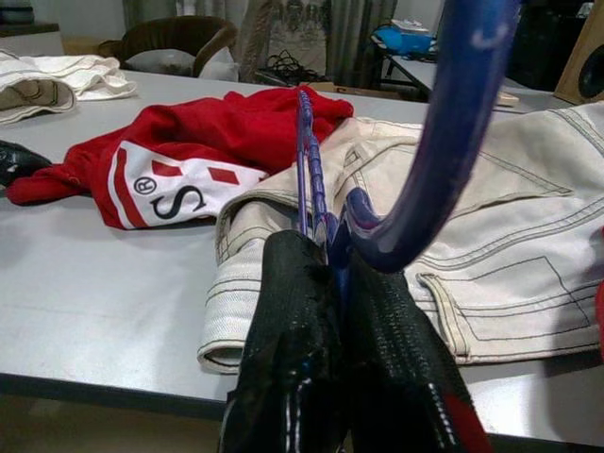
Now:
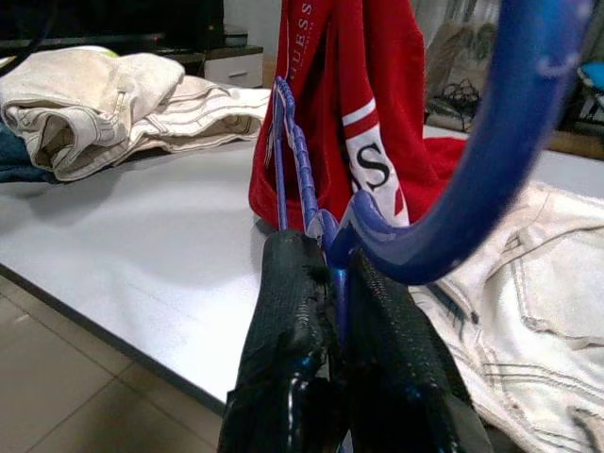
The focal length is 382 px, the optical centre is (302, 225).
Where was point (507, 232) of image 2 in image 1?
[345, 148]
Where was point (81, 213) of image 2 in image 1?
out of view
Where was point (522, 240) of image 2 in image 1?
[358, 154]
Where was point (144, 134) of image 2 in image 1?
out of view
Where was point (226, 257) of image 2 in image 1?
[52, 229]
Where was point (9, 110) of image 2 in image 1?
out of view
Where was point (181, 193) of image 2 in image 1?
out of view
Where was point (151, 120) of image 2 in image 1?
out of view
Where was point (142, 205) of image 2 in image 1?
out of view
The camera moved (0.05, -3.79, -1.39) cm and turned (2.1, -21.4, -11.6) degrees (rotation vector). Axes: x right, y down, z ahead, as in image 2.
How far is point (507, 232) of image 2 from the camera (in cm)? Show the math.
Match in image 1: (345, 148)
Lens distortion: small
Corrected for the turn = (345, 148) rotated by (-2.1, 21.4, 11.6) degrees = (518, 181)
Shift in y = 181 - 232 = -51 px
Pixels from centre = 181 - 225 = -44 px
Depth = (focal length × move down - pixels from centre × move ahead) / shift = (382 × (-3.79) - (-44) × (-1.39)) / (-51) = (-1447.78 - 61.16) / (-51) = -1508.94 / (-51) = 29.6 cm
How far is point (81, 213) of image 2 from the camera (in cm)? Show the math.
Match in image 1: out of view, so can't triangulate
Depth ≈ 38.3 cm
